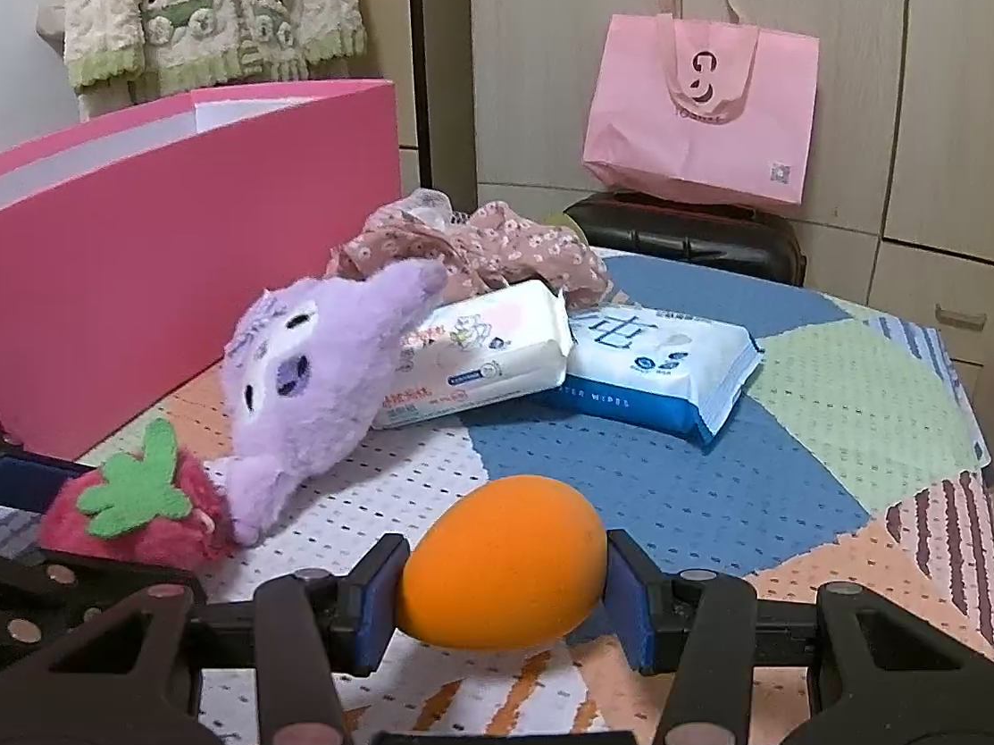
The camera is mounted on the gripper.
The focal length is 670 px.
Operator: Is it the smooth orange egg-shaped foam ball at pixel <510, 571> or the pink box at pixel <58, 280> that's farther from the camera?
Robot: The pink box is deeper.
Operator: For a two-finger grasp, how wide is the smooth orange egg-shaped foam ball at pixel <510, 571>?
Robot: 4 centimetres or so.
